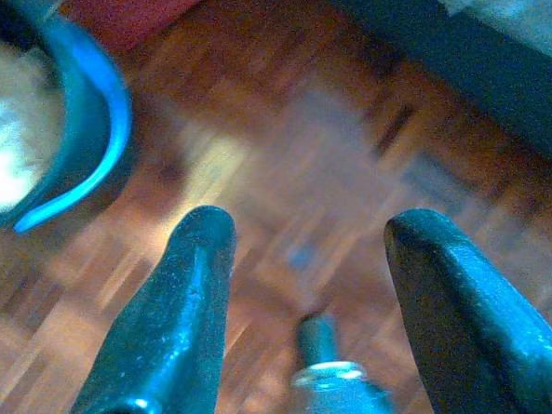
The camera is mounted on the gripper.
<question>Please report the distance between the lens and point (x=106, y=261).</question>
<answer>~695 mm</answer>
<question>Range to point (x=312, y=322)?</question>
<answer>~653 mm</answer>
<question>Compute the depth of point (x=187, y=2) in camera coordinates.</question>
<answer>~665 mm</answer>
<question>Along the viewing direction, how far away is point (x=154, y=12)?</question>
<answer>~632 mm</answer>
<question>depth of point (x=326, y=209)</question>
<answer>~697 mm</answer>
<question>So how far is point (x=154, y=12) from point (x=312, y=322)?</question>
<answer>~596 mm</answer>
